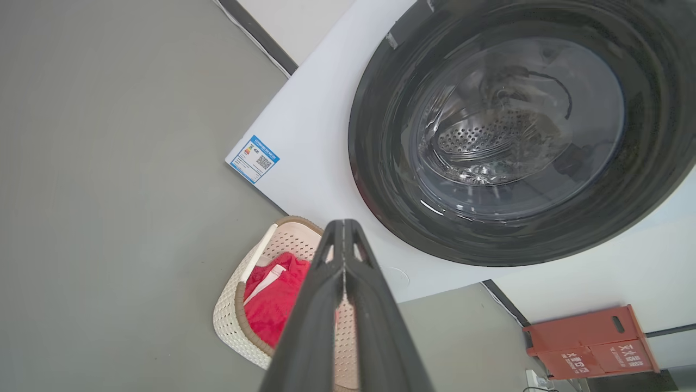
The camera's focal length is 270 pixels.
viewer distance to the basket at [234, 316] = 342 millimeters
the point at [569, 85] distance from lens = 361 millimeters
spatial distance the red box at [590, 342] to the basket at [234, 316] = 1389 millimeters
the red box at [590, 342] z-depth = 1015 millimeters
